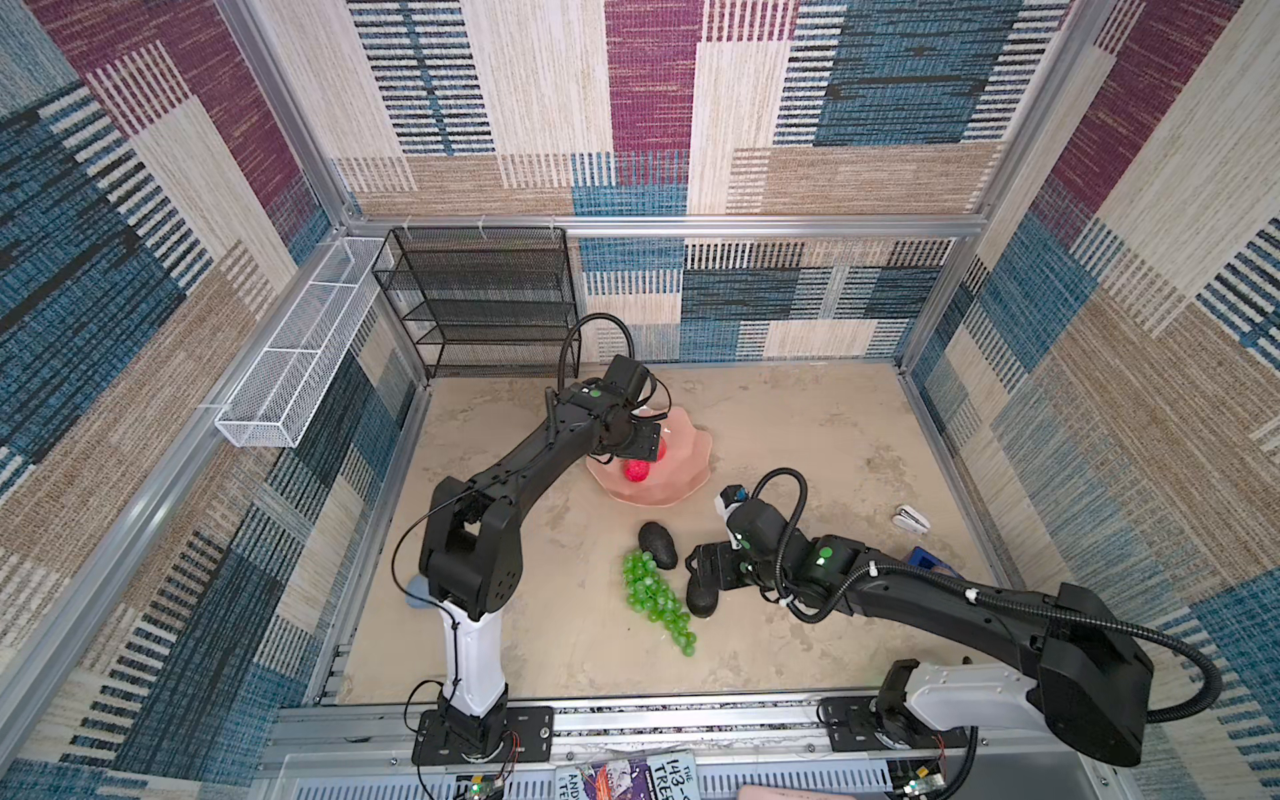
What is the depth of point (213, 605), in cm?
66.7
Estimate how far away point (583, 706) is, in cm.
78.9
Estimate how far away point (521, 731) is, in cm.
74.8
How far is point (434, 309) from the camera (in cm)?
111.0
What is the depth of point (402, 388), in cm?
121.2
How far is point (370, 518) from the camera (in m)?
1.04
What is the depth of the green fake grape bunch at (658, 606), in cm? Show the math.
Edge pixels: (626, 556), (689, 657)
Actual size ≈ 18.9 cm
Size in the image = √((689 - 626)² + (657 - 556)²) = 119 px
Focal length ≈ 510 px
Distance = focal length × actual size / size in the image = 510 × 18.9 / 119 = 81.0 cm
